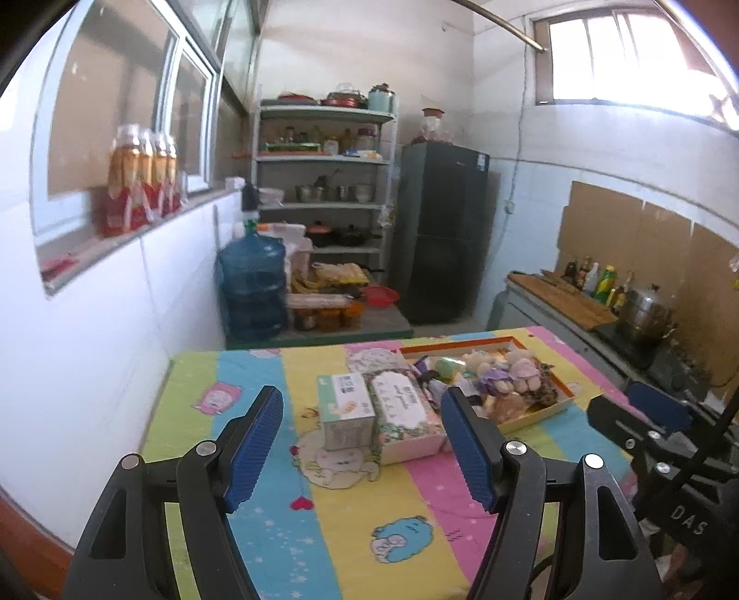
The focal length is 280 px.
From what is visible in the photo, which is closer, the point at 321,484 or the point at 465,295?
the point at 321,484

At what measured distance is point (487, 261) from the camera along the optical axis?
7.621 ft

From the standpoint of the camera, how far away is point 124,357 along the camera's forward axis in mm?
316

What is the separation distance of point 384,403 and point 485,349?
1.119 ft

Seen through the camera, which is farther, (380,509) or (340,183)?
(340,183)

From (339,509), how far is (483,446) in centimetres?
29.0

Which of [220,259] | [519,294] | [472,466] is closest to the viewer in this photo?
[472,466]

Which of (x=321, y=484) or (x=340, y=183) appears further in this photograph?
(x=340, y=183)

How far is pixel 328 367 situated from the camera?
0.531 m

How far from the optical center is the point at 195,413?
38.7cm

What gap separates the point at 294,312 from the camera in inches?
46.53

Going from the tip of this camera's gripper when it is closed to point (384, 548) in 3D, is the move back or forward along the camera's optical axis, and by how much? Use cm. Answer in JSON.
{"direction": "forward", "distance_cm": 11.1}

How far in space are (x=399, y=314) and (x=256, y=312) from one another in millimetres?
675

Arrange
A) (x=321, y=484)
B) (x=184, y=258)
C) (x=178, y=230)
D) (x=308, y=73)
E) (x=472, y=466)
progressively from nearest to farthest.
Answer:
(x=472, y=466)
(x=321, y=484)
(x=178, y=230)
(x=184, y=258)
(x=308, y=73)

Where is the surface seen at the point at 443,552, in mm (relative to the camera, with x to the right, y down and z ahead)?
(90, 269, 232)

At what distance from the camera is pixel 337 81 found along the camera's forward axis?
175.2 centimetres

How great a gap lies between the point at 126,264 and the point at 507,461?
51.4 centimetres

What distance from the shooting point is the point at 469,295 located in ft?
8.215

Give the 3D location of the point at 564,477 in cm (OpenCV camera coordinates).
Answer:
(6.1, 4.9, 6.1)

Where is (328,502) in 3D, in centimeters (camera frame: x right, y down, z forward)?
(-4.4, 22.6, 29.2)

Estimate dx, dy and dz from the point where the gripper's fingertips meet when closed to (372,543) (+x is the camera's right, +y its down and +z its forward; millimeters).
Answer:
(9, 221, 115)

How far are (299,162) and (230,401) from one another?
2133mm

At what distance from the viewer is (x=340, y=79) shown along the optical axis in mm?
1751

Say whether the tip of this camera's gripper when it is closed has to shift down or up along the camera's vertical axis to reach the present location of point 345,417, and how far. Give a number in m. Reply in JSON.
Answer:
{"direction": "down", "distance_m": 0.091}

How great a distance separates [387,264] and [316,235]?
77.0 centimetres

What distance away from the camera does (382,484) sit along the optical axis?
1.051 feet

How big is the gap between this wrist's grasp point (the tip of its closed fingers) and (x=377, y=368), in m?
0.410
